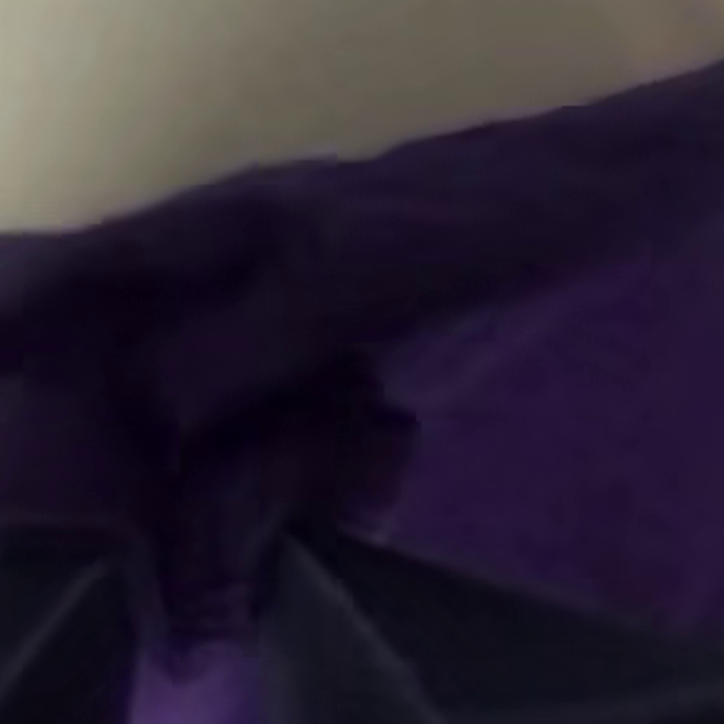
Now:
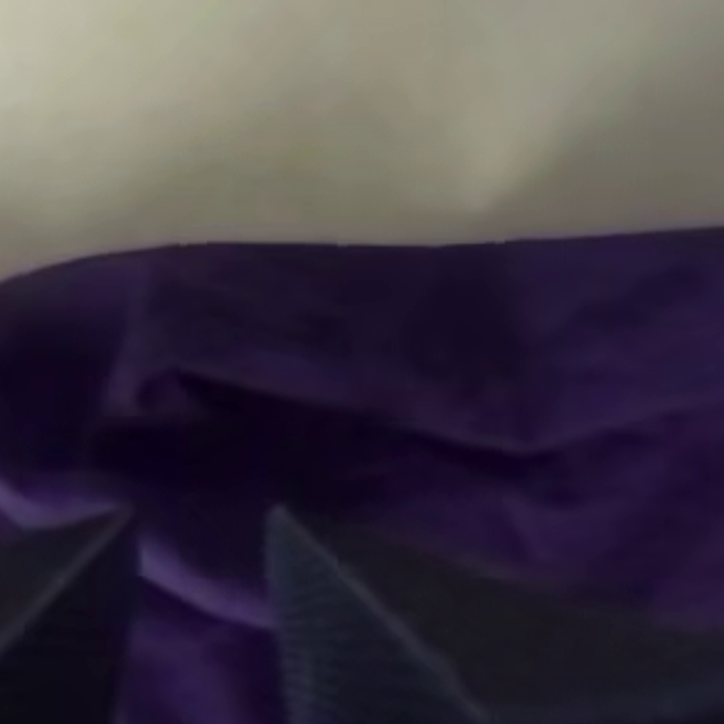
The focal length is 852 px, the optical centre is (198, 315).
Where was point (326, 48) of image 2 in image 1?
[222, 14]
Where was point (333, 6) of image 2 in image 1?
out of view
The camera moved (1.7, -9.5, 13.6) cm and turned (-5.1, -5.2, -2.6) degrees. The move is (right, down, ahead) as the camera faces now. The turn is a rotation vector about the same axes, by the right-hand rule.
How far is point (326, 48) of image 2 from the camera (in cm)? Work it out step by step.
Match in image 1: (222, 14)
Lens distortion: too large to triangulate
Depth ≈ 21.7 cm
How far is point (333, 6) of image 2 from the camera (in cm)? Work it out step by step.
Match in image 1: out of view, so can't triangulate
Depth ≈ 22.0 cm
